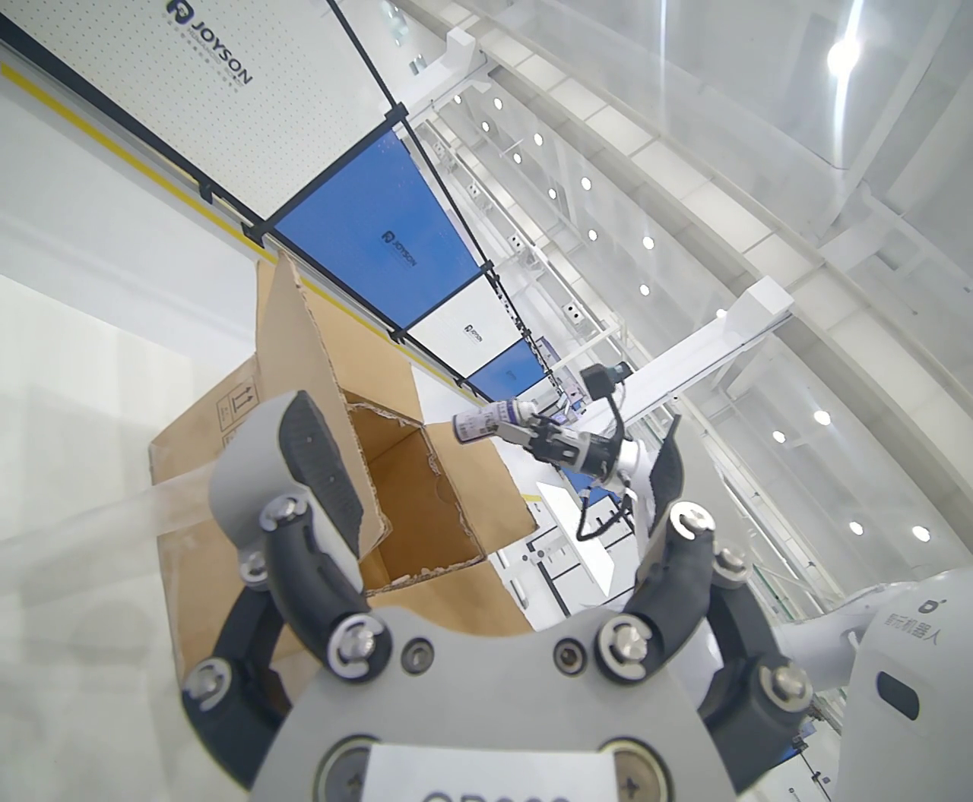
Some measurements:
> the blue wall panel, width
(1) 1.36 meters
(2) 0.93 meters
2
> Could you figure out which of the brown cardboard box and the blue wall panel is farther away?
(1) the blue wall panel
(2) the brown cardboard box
1
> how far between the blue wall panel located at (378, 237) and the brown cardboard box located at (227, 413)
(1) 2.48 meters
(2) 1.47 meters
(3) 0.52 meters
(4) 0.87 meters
1
